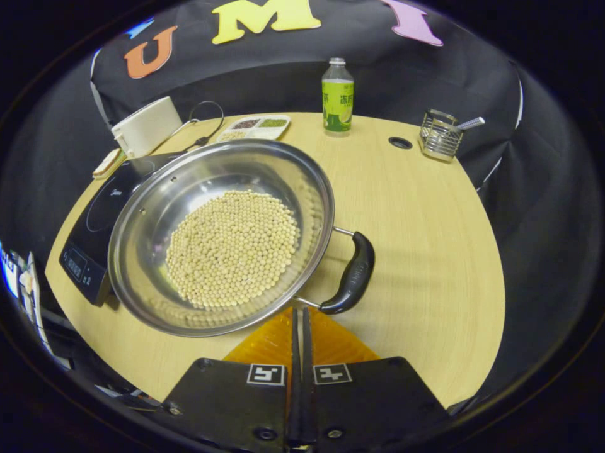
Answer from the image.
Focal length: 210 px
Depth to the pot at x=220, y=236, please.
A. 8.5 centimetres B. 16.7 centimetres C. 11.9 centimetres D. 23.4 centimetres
D
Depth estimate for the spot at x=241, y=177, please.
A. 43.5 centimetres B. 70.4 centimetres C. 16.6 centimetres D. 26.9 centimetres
D
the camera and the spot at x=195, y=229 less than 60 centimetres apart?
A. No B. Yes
B
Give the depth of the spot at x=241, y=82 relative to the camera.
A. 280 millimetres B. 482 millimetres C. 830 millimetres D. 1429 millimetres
B
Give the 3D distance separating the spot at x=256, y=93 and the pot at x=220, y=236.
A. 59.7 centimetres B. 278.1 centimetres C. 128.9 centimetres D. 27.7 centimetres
A
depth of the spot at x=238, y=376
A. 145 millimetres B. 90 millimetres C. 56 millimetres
C
